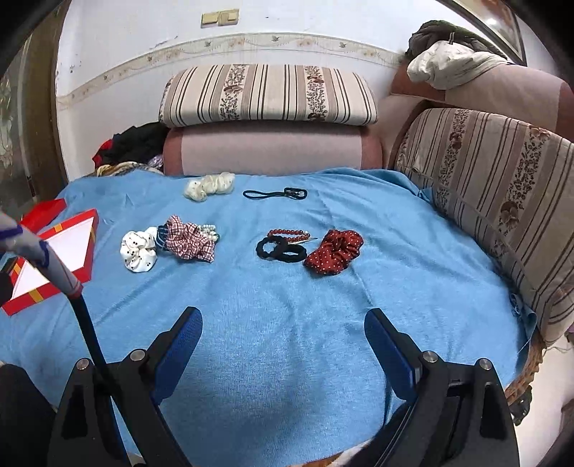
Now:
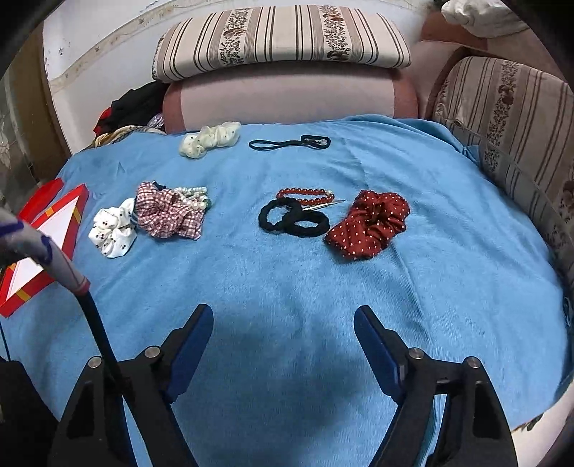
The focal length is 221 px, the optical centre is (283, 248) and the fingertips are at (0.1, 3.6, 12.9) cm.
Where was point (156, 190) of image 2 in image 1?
[182, 223]
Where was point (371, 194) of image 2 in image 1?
[335, 231]
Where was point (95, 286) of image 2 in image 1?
[119, 294]
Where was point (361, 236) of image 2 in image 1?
[328, 259]
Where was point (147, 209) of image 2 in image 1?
[178, 236]
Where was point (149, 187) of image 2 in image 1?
[178, 219]
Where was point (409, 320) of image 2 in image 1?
[362, 309]
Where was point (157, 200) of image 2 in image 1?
[184, 230]
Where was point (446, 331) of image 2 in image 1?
[392, 316]
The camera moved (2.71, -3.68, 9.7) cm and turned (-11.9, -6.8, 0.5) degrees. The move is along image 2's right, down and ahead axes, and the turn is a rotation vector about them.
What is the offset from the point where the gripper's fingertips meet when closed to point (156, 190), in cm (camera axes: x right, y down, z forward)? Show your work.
Match in image 1: (182, 223)
Lens distortion: too large to triangulate
Estimated depth ≈ 22.0 cm
Right of the camera ≈ -14.8 cm
Down from the camera ≈ -6.6 cm
From the fingertips = (right, down, depth) - fingertips = (-14.8, -6.6, 22.0) - (0.1, 3.6, 12.9) = (-14.9, -10.2, 9.1) cm
Would the fingertips close on that exact spot? no
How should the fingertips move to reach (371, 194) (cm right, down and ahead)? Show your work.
Match in image 1: (335, 231)
Lens distortion: too large to triangulate
Estimated depth ≈ 21.3 cm
Right of the camera ≈ 9.2 cm
Down from the camera ≈ -5.6 cm
From the fingertips = (right, down, depth) - fingertips = (9.2, -5.6, 21.3) - (0.1, 3.6, 12.9) = (9.1, -9.2, 8.4) cm
Would the fingertips close on that exact spot? no
